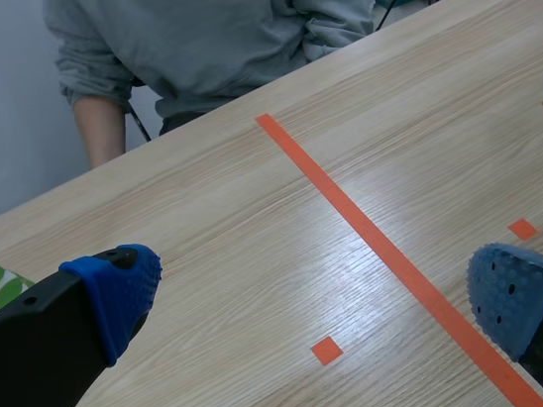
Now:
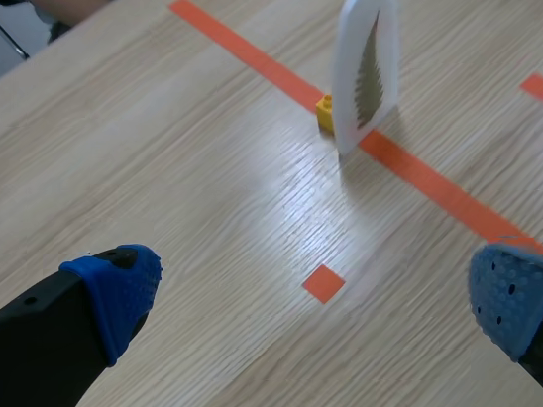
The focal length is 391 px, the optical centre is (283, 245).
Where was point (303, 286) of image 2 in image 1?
[311, 349]
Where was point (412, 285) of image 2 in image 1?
[393, 365]
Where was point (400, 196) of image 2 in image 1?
[398, 295]
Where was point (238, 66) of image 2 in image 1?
[298, 174]
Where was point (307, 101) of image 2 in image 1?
[344, 210]
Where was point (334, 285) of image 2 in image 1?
[334, 353]
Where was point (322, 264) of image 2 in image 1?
[328, 336]
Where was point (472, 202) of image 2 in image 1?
[452, 310]
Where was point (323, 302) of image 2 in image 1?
[323, 364]
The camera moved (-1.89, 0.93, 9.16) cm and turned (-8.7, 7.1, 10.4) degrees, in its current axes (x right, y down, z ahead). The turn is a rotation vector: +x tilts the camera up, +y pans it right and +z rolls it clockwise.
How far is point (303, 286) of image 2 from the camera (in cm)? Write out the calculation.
Same point in image 1: (311, 349)
Lens distortion: small
Corrected for the turn = (311, 349) rotated by (8.7, -7.1, -10.4) degrees = (275, 285)
Parallax in x = 275 − 303 = -28 px
Pixels from centre = 275 − 283 = -8 px
Depth = (focal length × move right − pixels from centre × move ahead) ÷ parallax = (391 × (-1.89) − (-8) × 9.16) ÷ (-28) = (-738.99 − (-73.28)) ÷ (-28) = -665.71 ÷ (-28) = 23.8 cm
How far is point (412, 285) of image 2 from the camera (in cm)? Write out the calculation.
Same point in image 1: (393, 365)
Lens distortion: small
Corrected for the turn = (393, 365) rotated by (8.7, -7.1, -10.4) degrees = (353, 284)
Parallax in x = 353 − 412 = -59 px
Pixels from centre = 353 − 283 = 70 px
Depth = (focal length × move right − pixels from centre × move ahead) ÷ parallax = (391 × (-1.89) − 70 × 9.16) ÷ (-59) = (-738.99 − 641.2) ÷ (-59) = -1380.19 ÷ (-59) = 23.4 cm
